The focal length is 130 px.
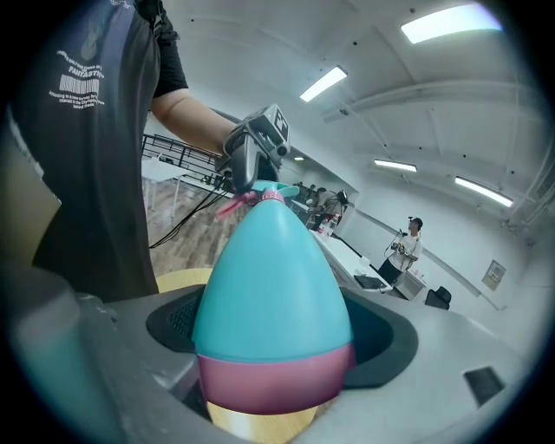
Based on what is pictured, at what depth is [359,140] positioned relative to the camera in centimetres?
418.9

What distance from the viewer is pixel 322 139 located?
443.5 centimetres

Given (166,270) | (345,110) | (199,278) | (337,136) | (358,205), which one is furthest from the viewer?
(358,205)

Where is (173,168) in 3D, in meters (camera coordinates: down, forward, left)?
(-0.821, 1.662, 1.584)

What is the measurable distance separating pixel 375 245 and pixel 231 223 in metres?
5.90

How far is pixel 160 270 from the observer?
1207 mm

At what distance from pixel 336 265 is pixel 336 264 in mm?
27

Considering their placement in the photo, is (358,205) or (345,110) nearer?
(345,110)

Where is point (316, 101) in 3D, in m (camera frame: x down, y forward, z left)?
(-3.987, 3.378, -1.343)

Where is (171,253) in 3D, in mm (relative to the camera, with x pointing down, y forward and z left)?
(442, 1496, 1430)

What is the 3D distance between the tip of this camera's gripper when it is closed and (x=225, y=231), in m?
2.70

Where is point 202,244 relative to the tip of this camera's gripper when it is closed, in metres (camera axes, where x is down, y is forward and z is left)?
(0.331, 1.854, 1.184)

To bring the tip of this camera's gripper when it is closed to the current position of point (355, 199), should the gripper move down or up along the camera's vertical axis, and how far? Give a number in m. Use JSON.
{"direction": "up", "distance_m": 1.175}

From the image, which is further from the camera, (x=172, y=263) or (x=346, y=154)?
(x=346, y=154)

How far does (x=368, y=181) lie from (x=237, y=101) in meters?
6.77

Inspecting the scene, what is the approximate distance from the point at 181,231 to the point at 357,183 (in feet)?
23.11

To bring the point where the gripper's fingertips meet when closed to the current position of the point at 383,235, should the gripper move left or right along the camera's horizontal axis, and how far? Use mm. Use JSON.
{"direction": "right", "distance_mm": 4680}

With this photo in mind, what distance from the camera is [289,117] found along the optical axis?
12.669 feet

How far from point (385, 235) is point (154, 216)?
24.379 feet

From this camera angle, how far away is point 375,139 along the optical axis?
3.56 metres

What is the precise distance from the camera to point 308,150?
4.58 m

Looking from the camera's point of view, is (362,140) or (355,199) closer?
(362,140)

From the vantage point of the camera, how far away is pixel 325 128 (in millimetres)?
4245

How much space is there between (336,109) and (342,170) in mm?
2588

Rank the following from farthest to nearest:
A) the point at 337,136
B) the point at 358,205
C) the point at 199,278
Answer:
the point at 358,205, the point at 337,136, the point at 199,278

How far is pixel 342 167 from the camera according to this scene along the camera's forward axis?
517.4 centimetres

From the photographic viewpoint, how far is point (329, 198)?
289.9cm
